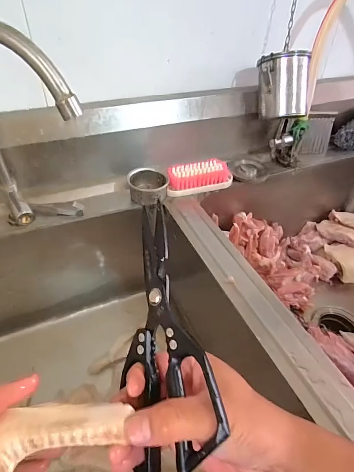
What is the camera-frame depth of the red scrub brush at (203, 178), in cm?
60.0
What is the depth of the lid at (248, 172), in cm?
64.8
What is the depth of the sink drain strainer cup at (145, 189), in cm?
57.1
